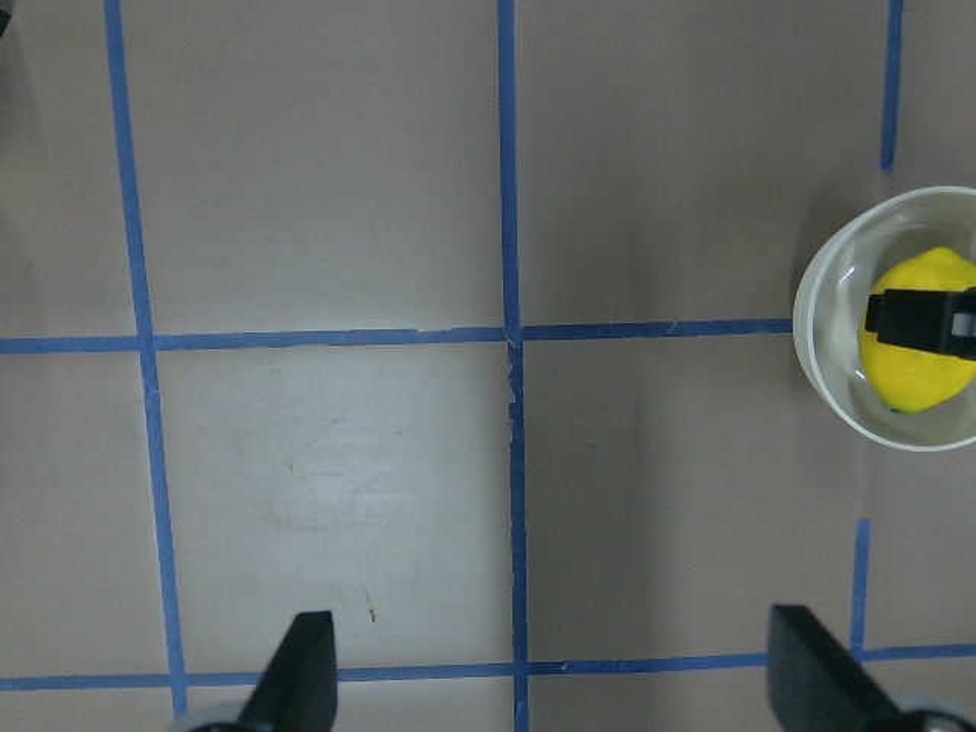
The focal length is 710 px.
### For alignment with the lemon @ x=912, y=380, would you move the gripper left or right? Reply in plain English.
To reach the lemon @ x=912, y=380, the hand has to go right.

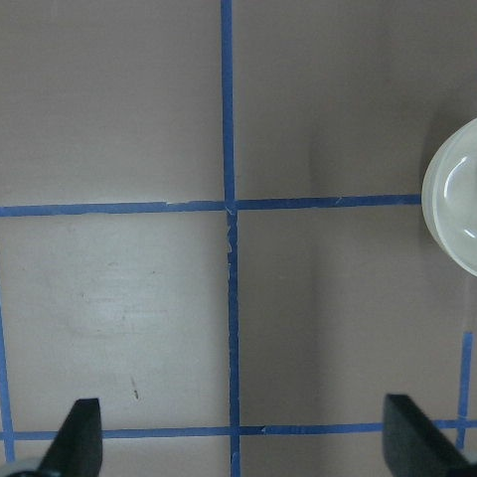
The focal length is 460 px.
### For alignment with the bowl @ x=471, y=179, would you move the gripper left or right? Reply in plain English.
To reach the bowl @ x=471, y=179, the hand has to go right.

